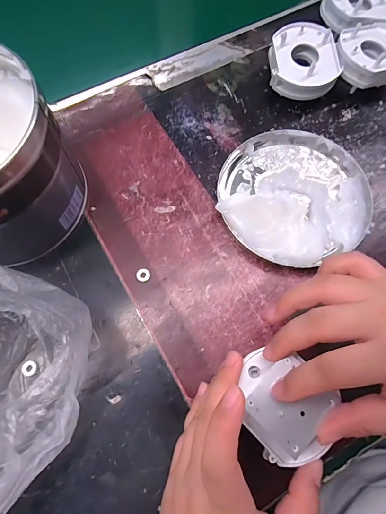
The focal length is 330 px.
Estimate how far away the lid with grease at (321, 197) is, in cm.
28.2
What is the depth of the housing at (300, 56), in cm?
32.1
